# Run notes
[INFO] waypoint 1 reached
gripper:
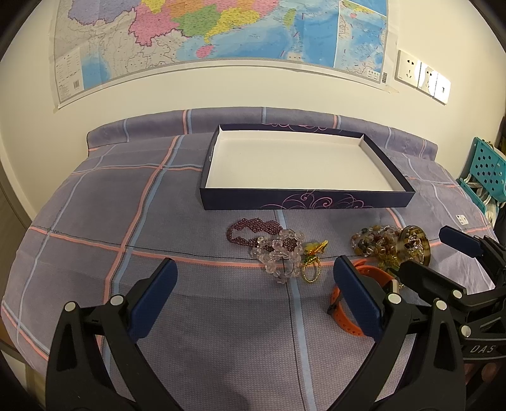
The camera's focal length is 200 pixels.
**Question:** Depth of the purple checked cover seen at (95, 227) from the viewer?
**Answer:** Its depth is about 0.181 metres.

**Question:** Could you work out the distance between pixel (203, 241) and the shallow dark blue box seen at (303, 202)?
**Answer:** Around 0.117 metres.

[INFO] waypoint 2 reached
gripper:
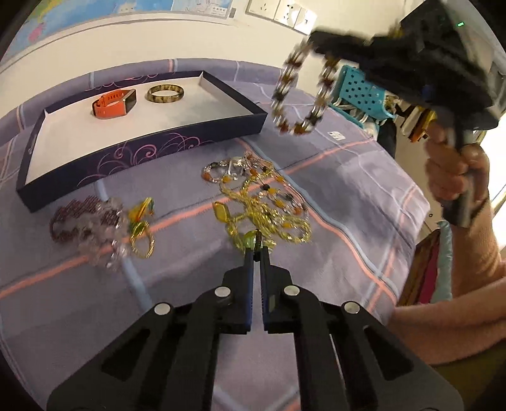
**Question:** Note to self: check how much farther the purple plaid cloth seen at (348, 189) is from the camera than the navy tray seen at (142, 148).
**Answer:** By about 0.079 metres.

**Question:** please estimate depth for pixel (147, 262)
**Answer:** The depth is 0.111 metres.

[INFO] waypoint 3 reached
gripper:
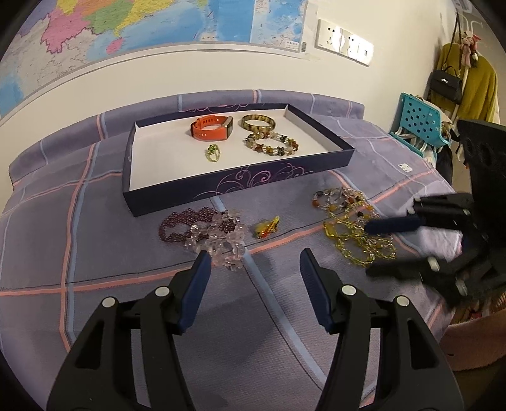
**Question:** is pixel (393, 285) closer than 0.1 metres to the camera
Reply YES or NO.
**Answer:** NO

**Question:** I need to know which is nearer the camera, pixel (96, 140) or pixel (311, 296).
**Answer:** Pixel (311, 296) is closer to the camera.

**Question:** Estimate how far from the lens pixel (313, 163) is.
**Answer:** 0.228 metres or so.

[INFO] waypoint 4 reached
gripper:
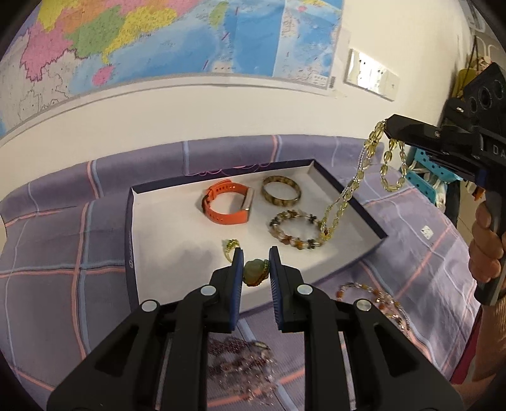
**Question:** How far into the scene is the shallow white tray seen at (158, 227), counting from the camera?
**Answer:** It's roughly 0.210 metres from the lens.

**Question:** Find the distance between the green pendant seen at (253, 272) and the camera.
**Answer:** Estimated at 0.114 metres.

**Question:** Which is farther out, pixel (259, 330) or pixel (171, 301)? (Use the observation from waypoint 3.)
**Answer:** Pixel (259, 330) is further.

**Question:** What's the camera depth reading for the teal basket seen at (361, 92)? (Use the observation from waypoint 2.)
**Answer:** About 0.660 metres from the camera.

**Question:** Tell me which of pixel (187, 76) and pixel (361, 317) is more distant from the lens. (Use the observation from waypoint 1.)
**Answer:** I think pixel (187, 76).

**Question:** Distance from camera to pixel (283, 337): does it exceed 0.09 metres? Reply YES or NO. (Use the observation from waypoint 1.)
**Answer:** YES

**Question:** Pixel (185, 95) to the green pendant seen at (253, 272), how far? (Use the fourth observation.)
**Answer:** 0.269 metres

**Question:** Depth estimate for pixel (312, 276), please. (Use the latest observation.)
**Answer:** 0.194 metres or so.

